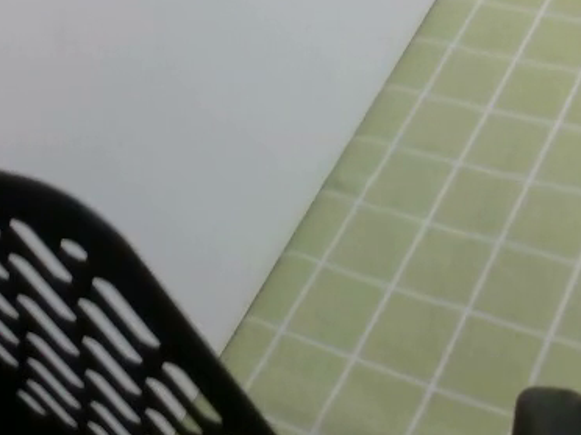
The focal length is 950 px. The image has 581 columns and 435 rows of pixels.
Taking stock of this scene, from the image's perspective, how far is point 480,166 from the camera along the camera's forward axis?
0.587 m

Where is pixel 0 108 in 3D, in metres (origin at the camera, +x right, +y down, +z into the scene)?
(-0.105, -0.040, 0.339)

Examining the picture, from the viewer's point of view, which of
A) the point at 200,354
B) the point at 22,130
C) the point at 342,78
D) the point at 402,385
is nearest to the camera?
the point at 200,354

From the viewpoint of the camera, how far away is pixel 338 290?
0.536 metres

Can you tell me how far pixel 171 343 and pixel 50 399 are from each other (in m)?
0.101

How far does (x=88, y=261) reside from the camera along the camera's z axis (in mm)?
221

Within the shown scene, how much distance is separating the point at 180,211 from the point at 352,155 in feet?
0.576

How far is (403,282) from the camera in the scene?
1.761ft

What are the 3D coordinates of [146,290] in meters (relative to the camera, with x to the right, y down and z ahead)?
(-0.033, 0.017, 0.216)

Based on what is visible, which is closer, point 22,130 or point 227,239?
point 22,130

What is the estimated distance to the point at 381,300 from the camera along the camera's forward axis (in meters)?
0.530

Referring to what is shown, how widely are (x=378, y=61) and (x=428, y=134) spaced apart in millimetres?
66

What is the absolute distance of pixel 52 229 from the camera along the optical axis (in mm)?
218

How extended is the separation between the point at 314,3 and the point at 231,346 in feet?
0.652

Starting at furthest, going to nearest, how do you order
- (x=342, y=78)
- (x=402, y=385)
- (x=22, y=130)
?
(x=342, y=78), (x=402, y=385), (x=22, y=130)

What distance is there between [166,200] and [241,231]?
7.5 cm

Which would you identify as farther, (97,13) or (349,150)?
(349,150)

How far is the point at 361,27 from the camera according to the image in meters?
0.603

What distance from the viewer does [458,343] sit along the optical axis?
0.508 metres

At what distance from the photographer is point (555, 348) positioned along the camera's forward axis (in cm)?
49.8

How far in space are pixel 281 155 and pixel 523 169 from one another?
0.150 metres

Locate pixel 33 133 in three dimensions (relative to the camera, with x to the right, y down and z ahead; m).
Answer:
(-0.098, -0.032, 0.358)

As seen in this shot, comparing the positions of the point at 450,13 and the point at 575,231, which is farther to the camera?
the point at 450,13
